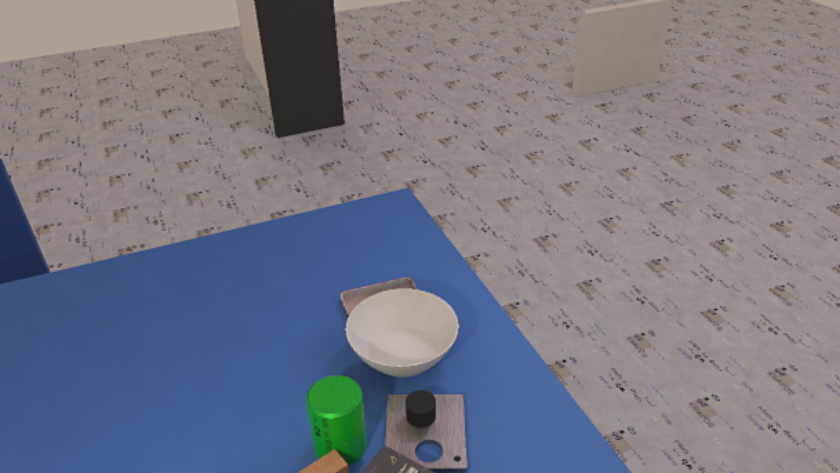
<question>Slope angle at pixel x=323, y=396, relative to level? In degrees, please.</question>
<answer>0°</answer>
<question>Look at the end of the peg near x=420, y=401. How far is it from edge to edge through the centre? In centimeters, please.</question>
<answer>4.4 centimetres</answer>
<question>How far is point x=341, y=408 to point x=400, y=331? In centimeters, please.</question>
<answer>28.2 centimetres</answer>
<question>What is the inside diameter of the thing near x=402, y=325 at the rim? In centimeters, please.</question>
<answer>17.3 centimetres</answer>
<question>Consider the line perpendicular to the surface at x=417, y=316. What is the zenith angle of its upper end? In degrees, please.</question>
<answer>55°</answer>
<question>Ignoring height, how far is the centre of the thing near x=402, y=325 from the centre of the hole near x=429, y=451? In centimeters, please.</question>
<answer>20.3 centimetres</answer>
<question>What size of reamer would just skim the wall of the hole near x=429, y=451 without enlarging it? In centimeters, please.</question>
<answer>3.9 centimetres</answer>
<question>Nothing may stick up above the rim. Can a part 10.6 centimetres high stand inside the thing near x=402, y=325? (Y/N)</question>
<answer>N</answer>
